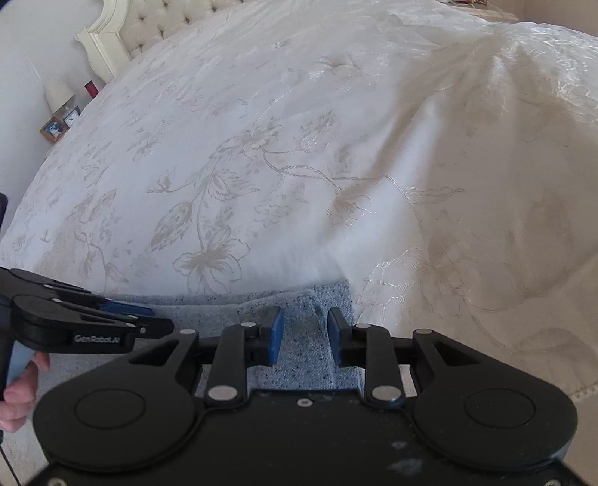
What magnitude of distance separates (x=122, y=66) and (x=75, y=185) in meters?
1.39

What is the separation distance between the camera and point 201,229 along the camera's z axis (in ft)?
0.86

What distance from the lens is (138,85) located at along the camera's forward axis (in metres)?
0.80

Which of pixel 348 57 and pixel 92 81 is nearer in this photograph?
pixel 348 57

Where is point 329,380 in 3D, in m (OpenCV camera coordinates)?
(0.013, 0.076, 0.148)

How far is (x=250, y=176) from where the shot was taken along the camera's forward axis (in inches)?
11.23

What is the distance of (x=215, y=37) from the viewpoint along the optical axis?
81.7 centimetres

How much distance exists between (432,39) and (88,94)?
2.04m

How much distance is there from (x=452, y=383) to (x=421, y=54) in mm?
460

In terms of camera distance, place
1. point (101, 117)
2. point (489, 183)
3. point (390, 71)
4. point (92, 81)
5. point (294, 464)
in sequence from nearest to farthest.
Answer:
point (294, 464) < point (489, 183) < point (390, 71) < point (101, 117) < point (92, 81)

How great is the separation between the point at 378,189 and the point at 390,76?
21.4 centimetres

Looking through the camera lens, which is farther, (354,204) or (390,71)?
(390,71)

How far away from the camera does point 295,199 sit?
0.25 meters

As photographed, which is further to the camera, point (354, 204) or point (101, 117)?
point (101, 117)

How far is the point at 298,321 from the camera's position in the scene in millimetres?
166

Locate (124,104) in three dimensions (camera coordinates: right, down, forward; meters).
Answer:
(-0.612, -0.487, 0.706)

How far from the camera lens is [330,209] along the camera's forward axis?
23.6 cm

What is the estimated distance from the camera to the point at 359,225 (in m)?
0.22

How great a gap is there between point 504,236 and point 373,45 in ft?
1.44

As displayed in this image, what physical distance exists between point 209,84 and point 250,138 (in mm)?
315

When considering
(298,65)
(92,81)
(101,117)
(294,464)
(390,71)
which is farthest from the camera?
(92,81)

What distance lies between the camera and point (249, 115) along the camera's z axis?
1.182ft

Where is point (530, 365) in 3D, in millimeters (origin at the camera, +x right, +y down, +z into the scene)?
(126, 65, 109)
